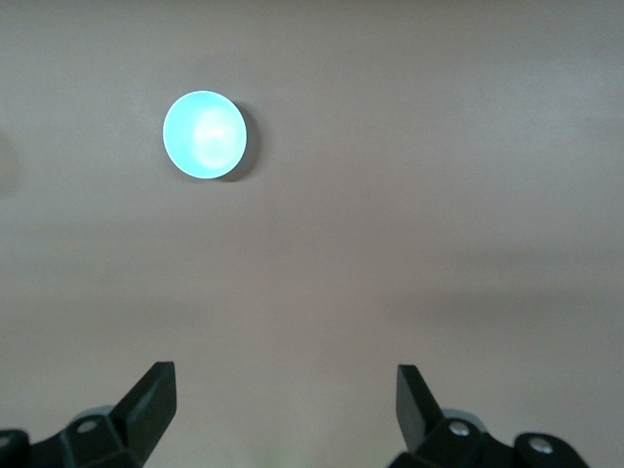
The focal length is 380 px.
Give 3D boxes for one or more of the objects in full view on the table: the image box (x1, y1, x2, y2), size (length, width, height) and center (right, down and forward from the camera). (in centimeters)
light blue cup: [163, 91, 247, 178], [11.9, 11.2, 3.6], [-15.5, -14.5, 55.6] cm

